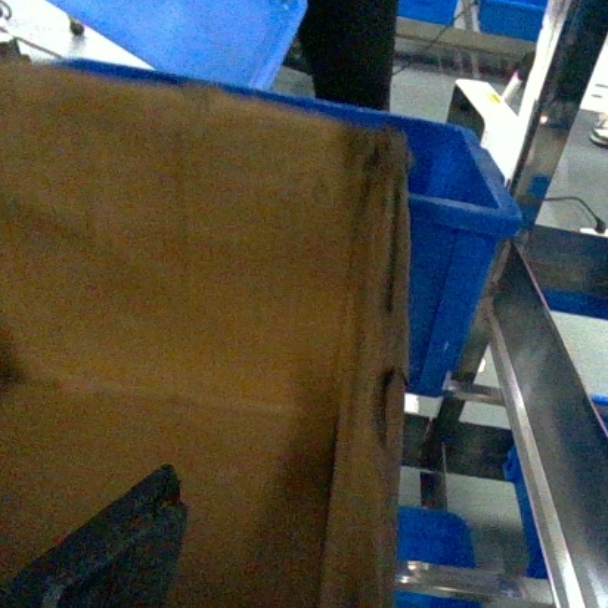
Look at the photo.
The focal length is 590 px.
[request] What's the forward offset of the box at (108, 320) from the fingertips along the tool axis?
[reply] That'd be 24.1 cm.
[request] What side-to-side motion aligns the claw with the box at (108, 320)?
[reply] I'd say 17.3 cm to the left.
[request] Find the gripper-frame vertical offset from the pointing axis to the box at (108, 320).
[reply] Shift 8.9 cm down.
